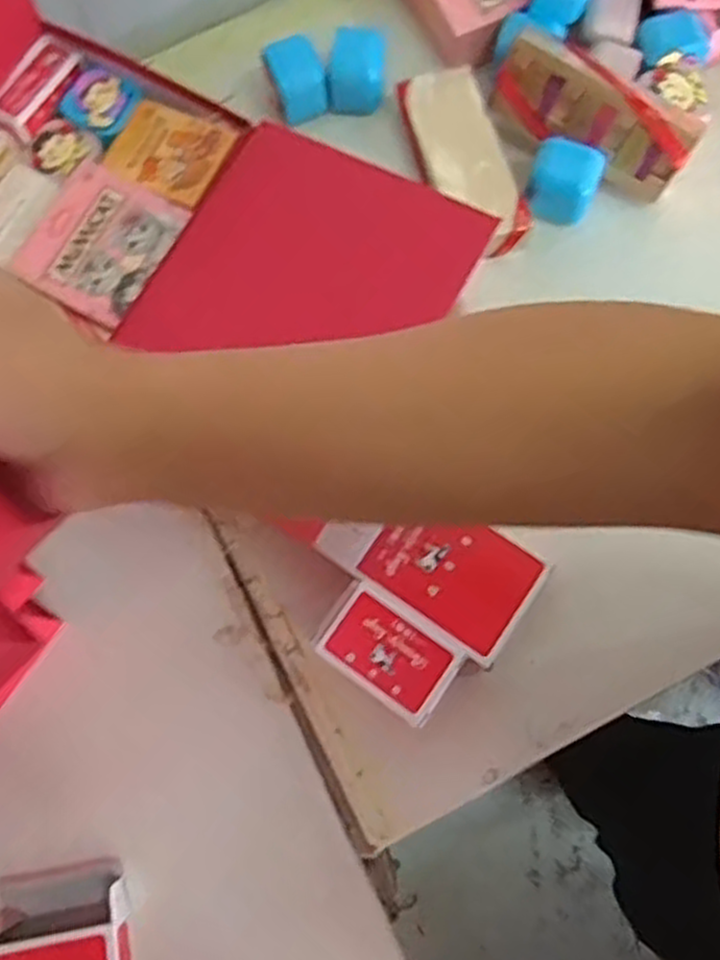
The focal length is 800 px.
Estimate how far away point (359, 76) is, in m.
0.66
